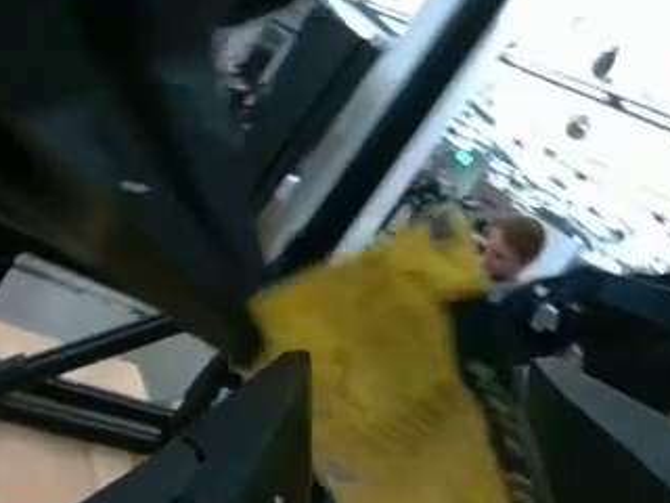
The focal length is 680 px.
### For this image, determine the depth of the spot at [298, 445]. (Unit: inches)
That's 3.5in.

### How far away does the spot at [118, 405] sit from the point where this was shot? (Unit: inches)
The depth is 30.0in.

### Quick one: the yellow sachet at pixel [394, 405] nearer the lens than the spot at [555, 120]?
Yes.

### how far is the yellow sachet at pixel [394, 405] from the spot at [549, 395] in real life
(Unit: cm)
I get 3.7cm.

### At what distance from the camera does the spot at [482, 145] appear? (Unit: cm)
Somewhere near 488.8cm.

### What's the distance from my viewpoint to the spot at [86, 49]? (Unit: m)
Around 0.124m.

